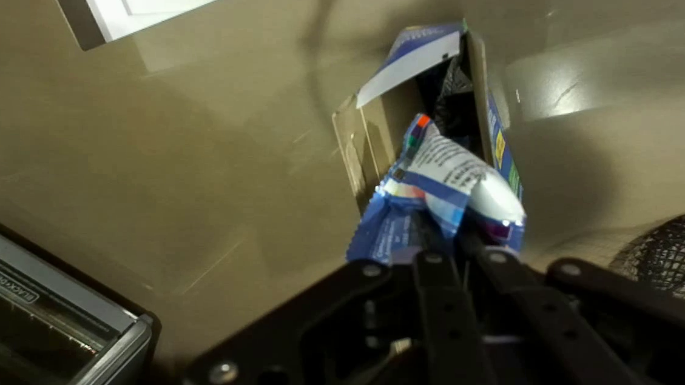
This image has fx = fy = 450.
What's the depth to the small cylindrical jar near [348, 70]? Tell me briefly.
The camera can't see the small cylindrical jar from here.
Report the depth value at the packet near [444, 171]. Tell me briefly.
Close to 154 millimeters.
